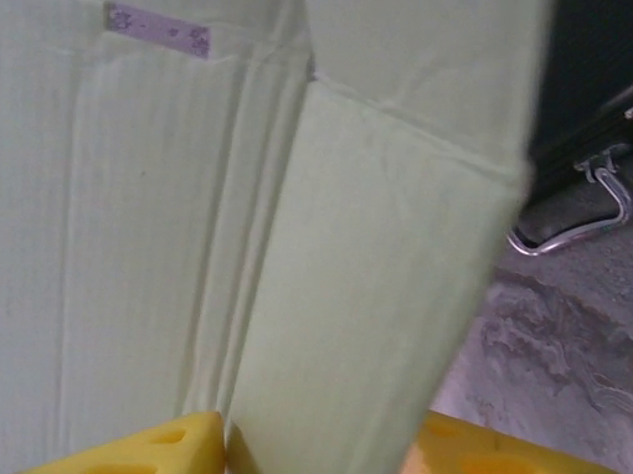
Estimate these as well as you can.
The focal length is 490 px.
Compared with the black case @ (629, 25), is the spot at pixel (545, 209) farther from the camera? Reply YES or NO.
YES
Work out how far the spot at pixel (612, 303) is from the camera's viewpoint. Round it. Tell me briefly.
Looks like 30 cm.
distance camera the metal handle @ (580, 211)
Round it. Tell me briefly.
Looks like 34 cm.
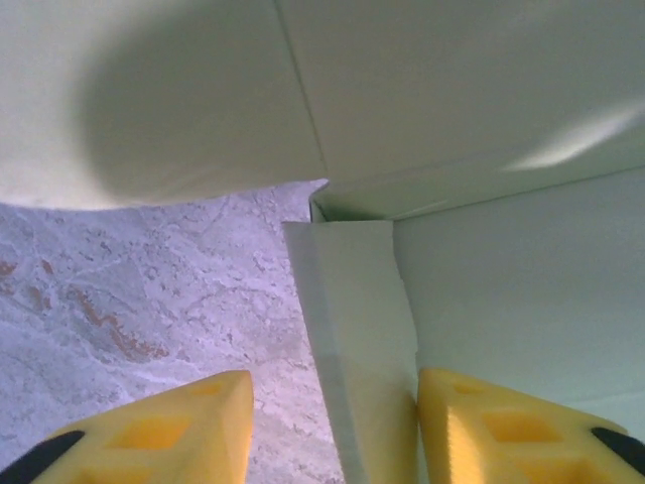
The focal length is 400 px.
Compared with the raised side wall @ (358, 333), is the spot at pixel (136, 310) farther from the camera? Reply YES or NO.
YES
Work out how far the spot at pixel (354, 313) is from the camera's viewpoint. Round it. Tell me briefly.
Looks like 7 cm.
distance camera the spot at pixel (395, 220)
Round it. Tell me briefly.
Looks like 11 cm.
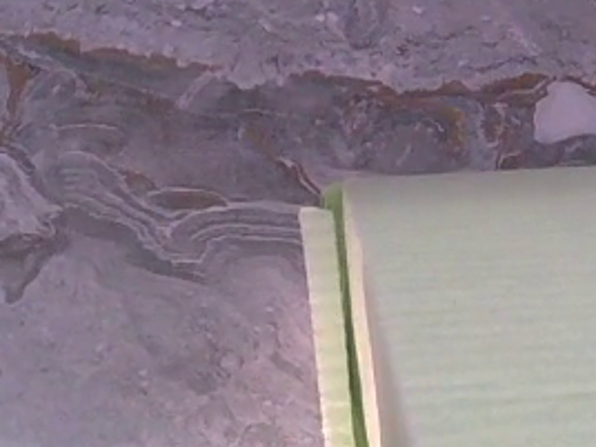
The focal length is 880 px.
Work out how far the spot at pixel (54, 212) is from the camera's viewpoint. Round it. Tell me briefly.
Looks like 20 cm.
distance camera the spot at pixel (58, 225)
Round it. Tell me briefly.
Looks like 20 cm.
